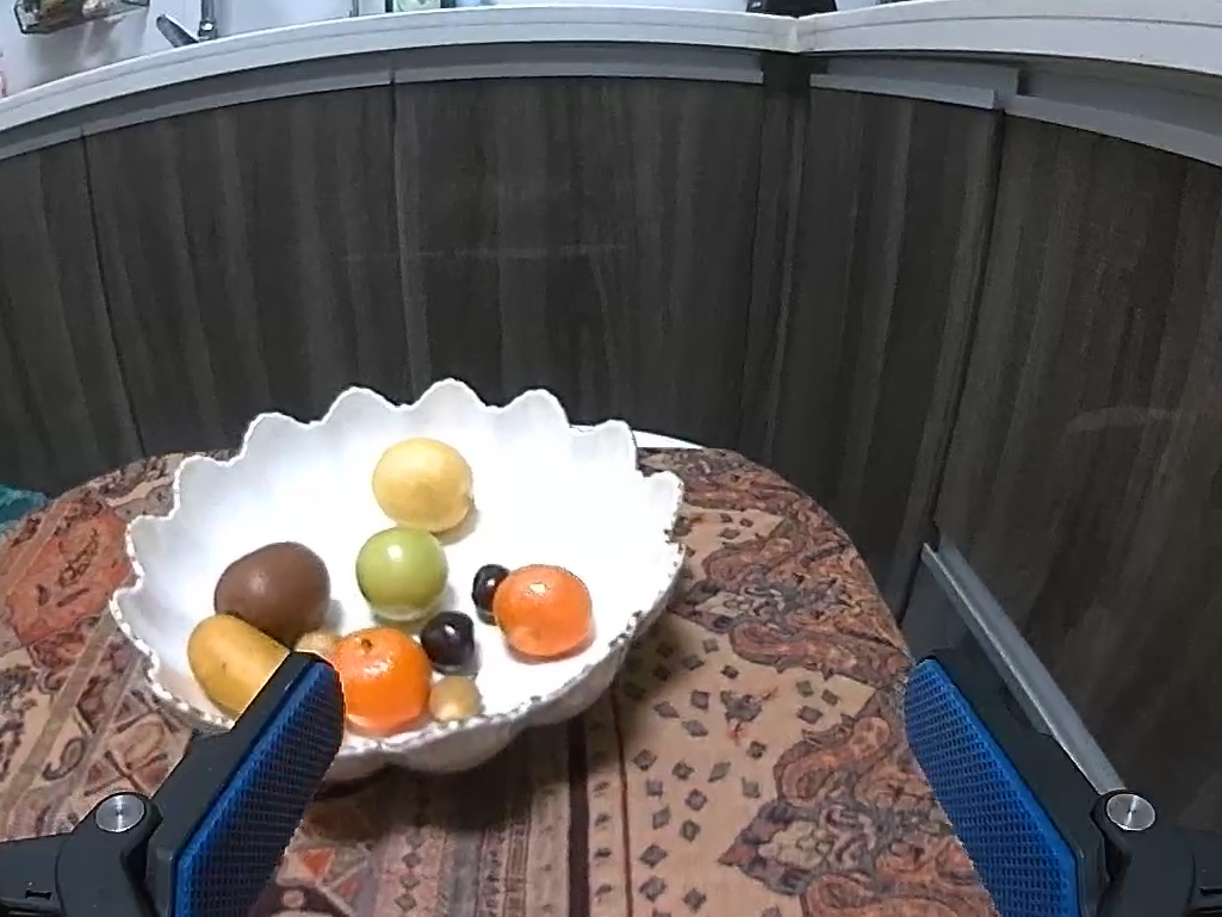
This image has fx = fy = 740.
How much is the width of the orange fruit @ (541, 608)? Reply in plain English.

The orange fruit @ (541, 608): about 4.5 cm.

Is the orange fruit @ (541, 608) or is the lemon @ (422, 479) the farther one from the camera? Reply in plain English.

That's the lemon.

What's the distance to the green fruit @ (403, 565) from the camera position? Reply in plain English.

About 34.0 cm from the camera.

